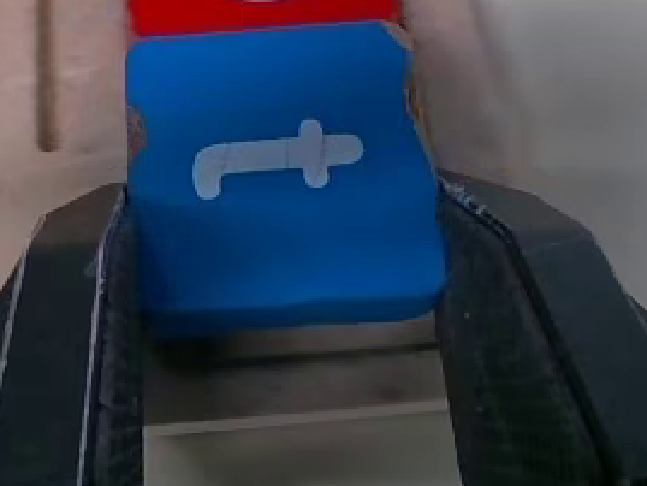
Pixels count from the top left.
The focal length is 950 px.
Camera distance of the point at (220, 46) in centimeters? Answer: about 9.9 cm
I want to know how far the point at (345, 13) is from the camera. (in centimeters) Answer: about 10.7 cm
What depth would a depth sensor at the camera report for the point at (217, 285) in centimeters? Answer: about 9.0 cm
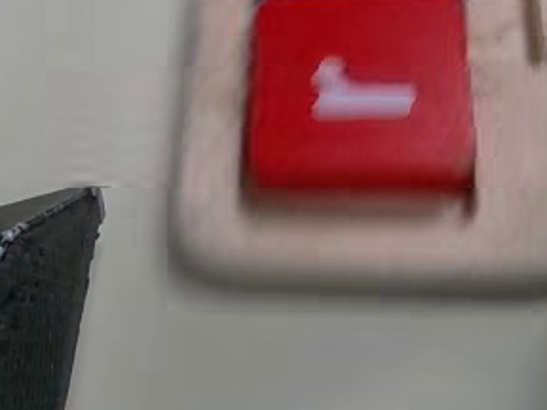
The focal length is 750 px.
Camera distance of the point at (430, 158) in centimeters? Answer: about 9.7 cm
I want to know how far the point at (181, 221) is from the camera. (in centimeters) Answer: about 10.5 cm
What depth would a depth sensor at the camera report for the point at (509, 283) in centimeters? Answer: about 9.9 cm
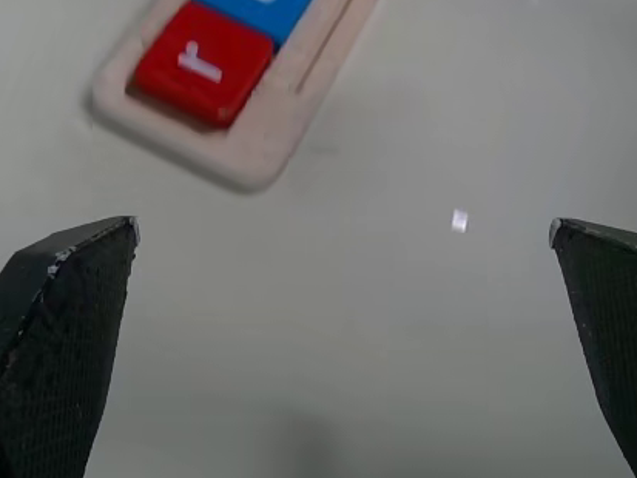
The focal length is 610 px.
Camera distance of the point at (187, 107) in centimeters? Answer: about 16.7 cm
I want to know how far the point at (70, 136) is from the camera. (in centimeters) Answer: about 16.2 cm
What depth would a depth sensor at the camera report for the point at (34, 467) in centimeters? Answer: about 6.6 cm
